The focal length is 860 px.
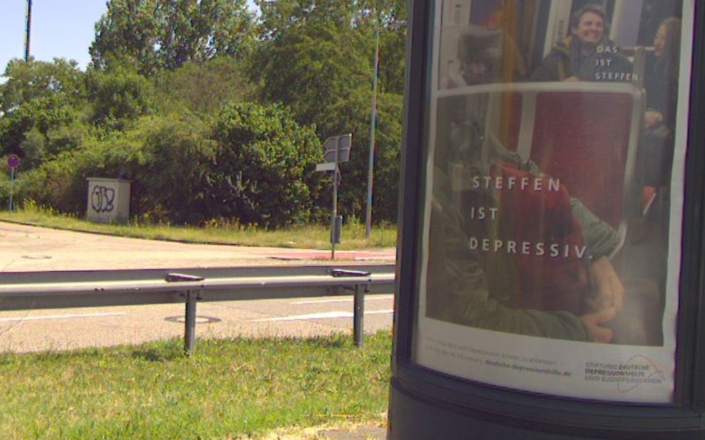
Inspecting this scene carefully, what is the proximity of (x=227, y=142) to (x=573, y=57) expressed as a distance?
34778mm

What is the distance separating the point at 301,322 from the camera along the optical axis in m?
11.1

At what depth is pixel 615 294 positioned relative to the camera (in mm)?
3671

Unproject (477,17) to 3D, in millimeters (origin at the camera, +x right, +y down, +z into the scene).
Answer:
(502, -818, 3775)

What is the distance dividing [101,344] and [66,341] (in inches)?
45.3

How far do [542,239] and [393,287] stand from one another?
0.78 meters

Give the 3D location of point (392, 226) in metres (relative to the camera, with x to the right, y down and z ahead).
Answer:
(0.18, 0.03, 4.22)

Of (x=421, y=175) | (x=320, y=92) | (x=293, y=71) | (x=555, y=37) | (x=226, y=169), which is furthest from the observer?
(x=293, y=71)

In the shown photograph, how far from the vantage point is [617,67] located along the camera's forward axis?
362 cm

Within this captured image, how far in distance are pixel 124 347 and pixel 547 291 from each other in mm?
5064

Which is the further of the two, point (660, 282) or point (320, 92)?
point (320, 92)

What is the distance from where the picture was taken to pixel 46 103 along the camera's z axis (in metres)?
49.1

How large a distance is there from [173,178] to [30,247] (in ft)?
50.6

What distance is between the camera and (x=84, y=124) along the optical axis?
46.0m

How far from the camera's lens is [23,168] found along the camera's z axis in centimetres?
4458

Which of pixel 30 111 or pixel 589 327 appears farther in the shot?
pixel 30 111

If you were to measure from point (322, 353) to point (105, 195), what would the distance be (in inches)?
1291

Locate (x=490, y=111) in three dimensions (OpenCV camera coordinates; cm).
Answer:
(55, -44, 376)

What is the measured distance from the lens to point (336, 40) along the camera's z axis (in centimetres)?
4390

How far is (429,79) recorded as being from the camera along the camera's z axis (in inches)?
156

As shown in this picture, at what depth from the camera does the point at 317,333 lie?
916 cm

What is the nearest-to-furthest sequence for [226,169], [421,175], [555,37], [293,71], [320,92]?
[555,37] < [421,175] < [226,169] < [320,92] < [293,71]

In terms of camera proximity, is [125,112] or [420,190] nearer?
[420,190]
